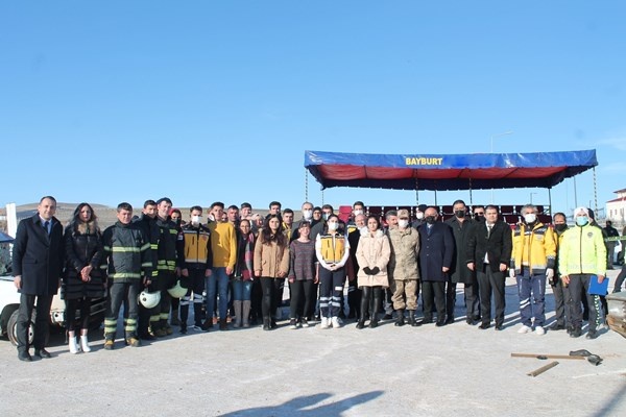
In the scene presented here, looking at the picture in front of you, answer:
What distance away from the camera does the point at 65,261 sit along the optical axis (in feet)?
25.5

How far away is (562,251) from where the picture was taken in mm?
8539

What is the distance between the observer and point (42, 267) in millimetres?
7422

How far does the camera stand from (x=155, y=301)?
27.4 ft

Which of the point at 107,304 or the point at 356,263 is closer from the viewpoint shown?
the point at 107,304

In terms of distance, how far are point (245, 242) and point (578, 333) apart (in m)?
5.32

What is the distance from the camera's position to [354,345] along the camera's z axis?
8.05 meters

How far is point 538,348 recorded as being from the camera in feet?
25.3

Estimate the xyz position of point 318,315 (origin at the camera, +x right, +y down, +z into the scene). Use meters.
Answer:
(0.11, 1.98, 10.76)

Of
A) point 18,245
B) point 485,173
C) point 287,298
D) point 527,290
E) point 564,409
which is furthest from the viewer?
point 485,173

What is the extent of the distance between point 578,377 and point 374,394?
2.28 meters

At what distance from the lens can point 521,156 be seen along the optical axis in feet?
54.1

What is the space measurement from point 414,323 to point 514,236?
219 cm

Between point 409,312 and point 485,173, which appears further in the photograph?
point 485,173

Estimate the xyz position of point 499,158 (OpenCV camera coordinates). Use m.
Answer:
(5.33, -1.42, 16.61)

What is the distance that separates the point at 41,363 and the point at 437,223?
6.35 m

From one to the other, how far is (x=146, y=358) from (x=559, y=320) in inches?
248

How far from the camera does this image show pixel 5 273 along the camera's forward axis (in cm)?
895

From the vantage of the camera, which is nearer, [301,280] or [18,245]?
[18,245]

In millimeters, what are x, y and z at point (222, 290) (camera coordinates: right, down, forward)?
(-1484, 1346, 9547)

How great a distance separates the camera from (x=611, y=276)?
59.4 ft

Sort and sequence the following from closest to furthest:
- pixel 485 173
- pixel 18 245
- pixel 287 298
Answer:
pixel 18 245 → pixel 287 298 → pixel 485 173

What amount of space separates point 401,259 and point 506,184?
13362 millimetres
